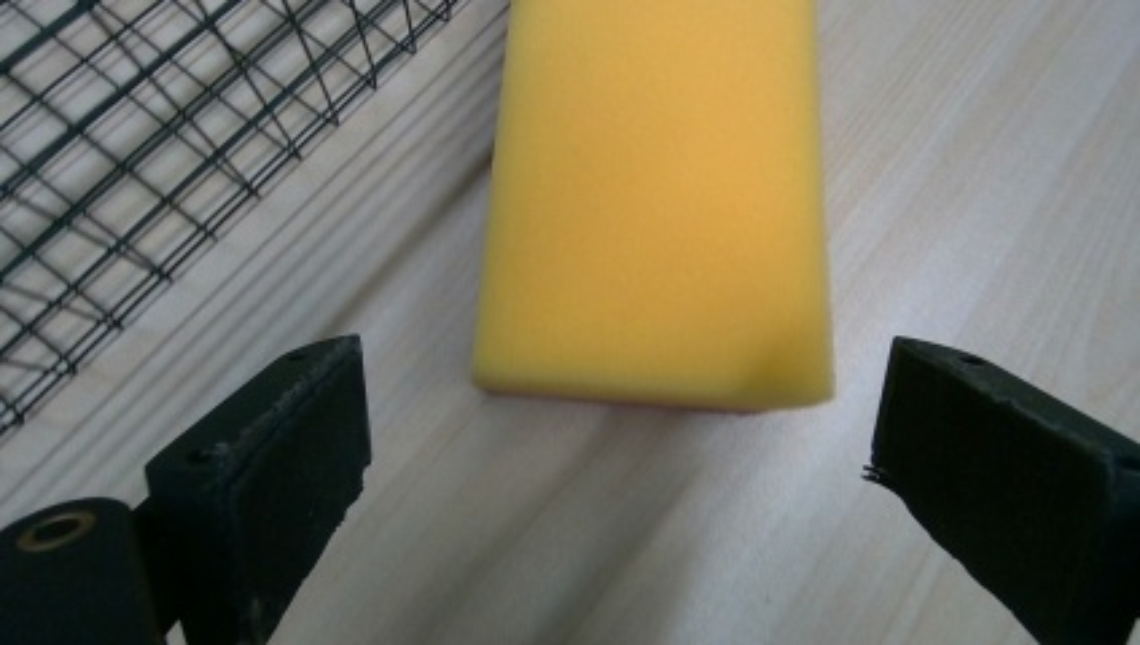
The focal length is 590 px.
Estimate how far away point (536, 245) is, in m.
0.11
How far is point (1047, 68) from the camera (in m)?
0.17
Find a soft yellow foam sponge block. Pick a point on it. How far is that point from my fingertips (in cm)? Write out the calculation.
Where the fingertips would meet: at (620, 361), depth: about 11.4 cm
Soft yellow foam sponge block: at (654, 291), depth: about 11.1 cm
Forward = object depth - fingertip depth = 11.1 - 11.4 = -0.3 cm
Right of the fingertips: about 0.6 cm
Down from the fingertips: about -1.3 cm
Total distance = sqrt(forward^2 + right^2 + down^2) = sqrt((-0.3)^2 + 0.6^2 + (-1.3)^2) = 1.5 cm
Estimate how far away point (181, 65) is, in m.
0.14
